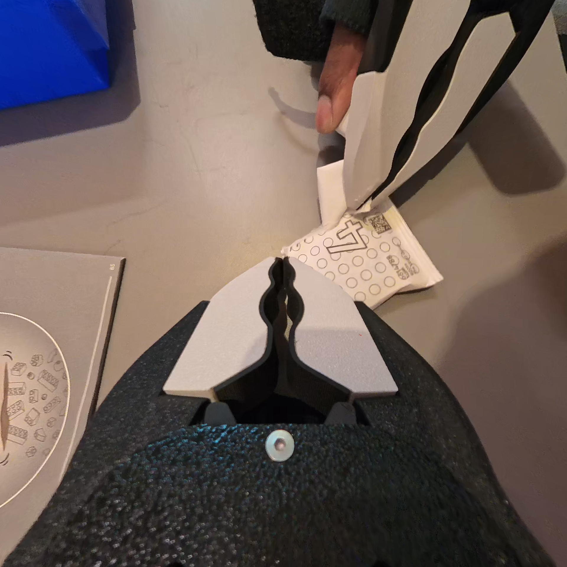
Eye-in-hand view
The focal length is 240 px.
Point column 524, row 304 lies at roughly 13.6 cm from the camera.
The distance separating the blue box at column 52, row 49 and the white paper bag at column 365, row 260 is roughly 22.0 cm.
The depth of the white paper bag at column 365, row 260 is 13.2 cm.
